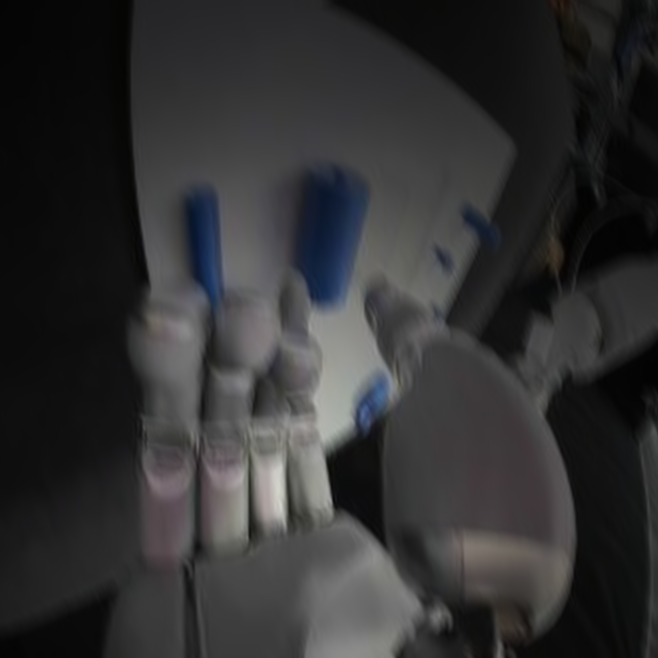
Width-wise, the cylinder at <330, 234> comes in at 3.2 centimeters.
